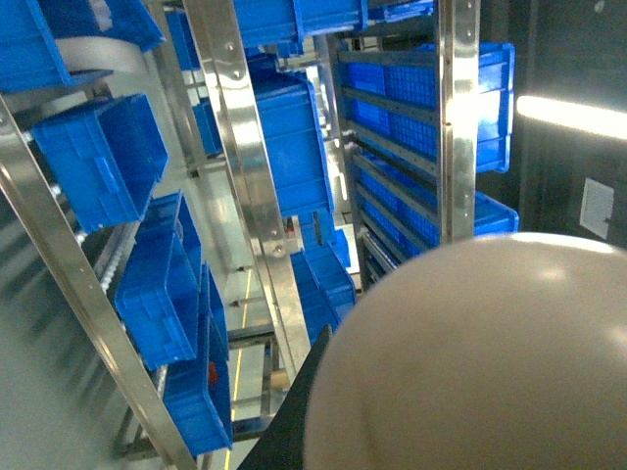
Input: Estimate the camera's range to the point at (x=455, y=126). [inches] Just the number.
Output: 45.0
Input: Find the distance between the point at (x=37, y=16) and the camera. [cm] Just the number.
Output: 86.2
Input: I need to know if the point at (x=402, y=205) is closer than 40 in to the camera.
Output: No
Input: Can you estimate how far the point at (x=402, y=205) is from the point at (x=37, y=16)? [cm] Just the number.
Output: 133.7
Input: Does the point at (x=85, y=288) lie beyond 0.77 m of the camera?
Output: Yes
